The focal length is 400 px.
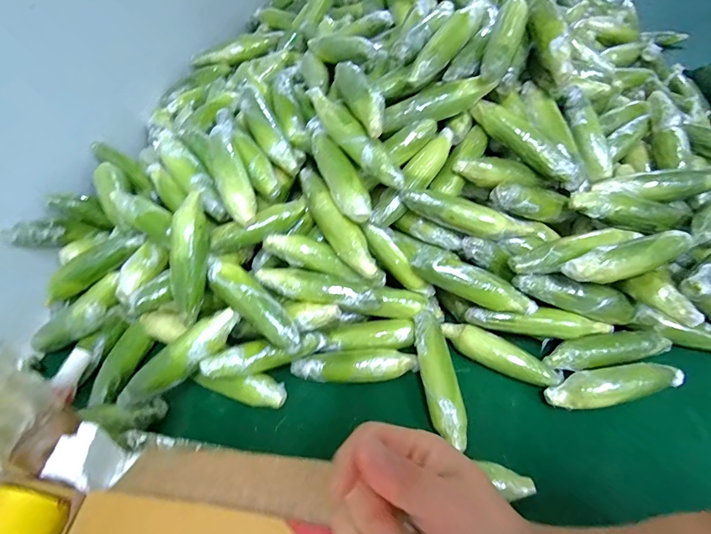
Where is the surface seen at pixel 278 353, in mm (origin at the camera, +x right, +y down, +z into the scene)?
(-127, 143, 654)

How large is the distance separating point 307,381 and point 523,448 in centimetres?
36.6

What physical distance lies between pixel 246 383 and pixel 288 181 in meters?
0.385

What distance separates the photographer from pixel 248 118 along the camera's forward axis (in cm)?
78.0

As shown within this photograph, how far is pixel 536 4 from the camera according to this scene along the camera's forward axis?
0.753 metres

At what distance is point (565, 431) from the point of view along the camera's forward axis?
64.7cm

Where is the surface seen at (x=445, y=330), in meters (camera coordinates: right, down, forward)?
(0.166, 0.117, 0.739)

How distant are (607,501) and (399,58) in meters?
0.796

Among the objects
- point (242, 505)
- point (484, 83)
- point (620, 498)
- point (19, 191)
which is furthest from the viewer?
point (19, 191)

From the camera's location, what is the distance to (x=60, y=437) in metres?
0.340

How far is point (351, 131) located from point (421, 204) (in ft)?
0.557

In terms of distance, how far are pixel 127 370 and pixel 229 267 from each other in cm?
27.4

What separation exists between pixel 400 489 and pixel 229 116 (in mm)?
777

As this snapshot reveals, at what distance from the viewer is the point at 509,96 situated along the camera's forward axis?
774 millimetres

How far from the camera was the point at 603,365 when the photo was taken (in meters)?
0.682

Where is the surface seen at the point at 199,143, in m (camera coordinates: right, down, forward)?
(-0.306, -0.241, 0.779)

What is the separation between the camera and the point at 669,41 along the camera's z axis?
186.5cm

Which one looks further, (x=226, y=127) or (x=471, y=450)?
(x=226, y=127)

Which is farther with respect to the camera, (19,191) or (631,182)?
(19,191)

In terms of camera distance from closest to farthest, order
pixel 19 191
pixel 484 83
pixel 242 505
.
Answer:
pixel 242 505 < pixel 484 83 < pixel 19 191

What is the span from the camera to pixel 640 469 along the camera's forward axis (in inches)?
23.96

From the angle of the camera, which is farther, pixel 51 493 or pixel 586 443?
pixel 586 443

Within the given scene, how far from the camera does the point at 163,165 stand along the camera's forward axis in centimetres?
77.1
